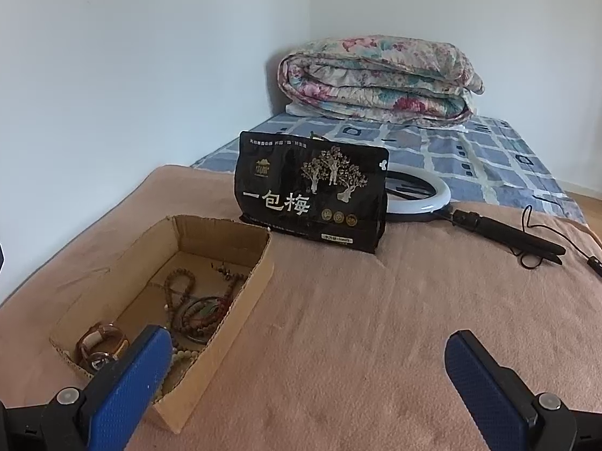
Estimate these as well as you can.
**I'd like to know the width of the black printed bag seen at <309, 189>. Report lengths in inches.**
5.8

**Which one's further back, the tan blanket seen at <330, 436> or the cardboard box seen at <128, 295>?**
cardboard box

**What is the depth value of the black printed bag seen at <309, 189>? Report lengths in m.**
0.484

